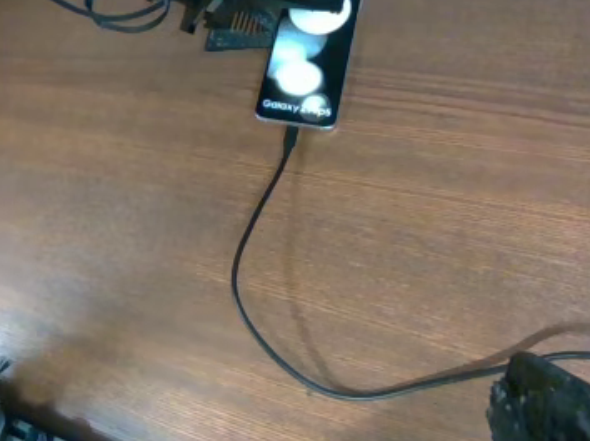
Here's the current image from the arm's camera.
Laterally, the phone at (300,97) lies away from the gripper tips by two inches to the right.
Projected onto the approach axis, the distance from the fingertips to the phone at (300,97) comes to fifteen inches.
